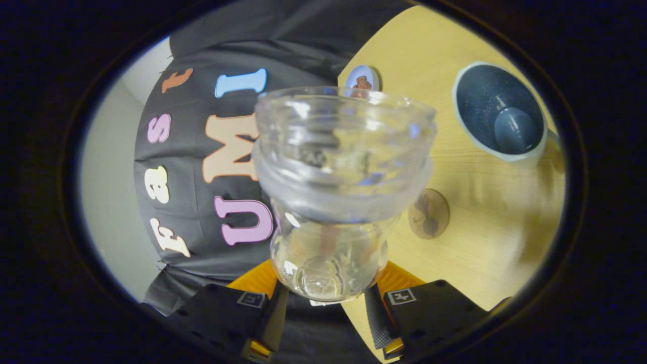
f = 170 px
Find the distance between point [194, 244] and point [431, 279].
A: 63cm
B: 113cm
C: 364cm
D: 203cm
B
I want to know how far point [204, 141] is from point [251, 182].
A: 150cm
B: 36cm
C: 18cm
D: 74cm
B
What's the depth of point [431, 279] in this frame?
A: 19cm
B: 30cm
A
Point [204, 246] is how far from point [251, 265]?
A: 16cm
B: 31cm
B
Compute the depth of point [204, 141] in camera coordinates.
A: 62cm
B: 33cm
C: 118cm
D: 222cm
A
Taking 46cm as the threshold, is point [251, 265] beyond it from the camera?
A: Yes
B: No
A
